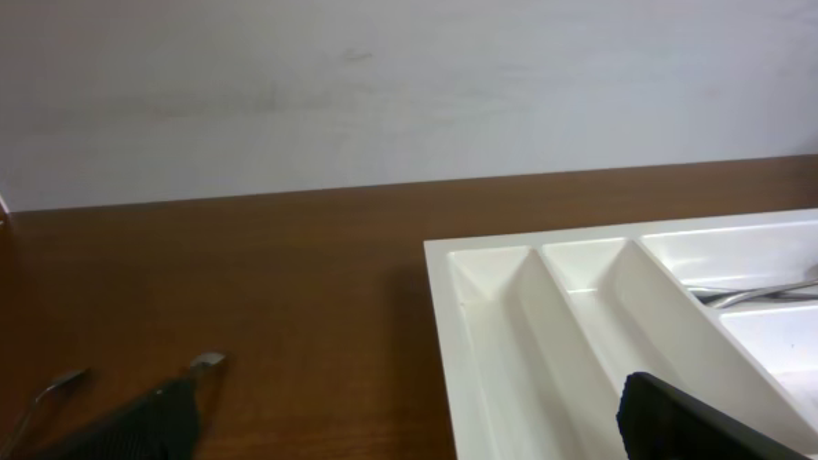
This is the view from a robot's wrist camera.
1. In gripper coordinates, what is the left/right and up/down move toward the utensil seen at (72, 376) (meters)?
0.26 m to the left, then 0.17 m down
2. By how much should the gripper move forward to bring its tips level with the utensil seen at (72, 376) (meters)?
0.18 m
